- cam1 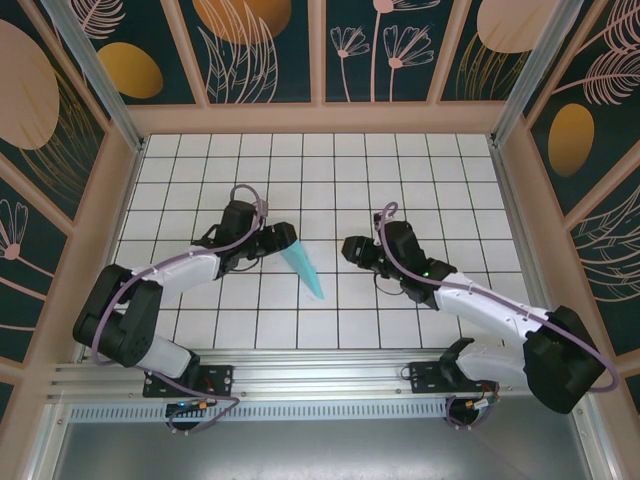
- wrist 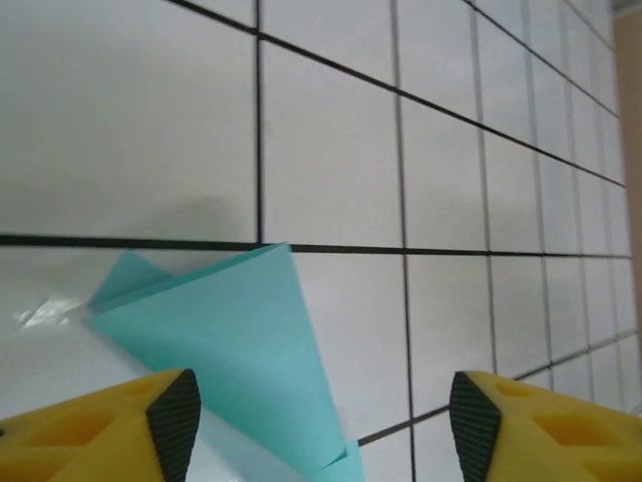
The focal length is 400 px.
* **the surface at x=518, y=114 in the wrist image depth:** 35.5 centimeters
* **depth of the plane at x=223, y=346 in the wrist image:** 13.9 centimeters
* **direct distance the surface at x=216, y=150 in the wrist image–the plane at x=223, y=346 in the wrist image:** 8.1 centimeters
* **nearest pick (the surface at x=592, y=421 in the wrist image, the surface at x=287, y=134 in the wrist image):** the surface at x=592, y=421 in the wrist image
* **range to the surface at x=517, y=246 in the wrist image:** 33.3 centimeters
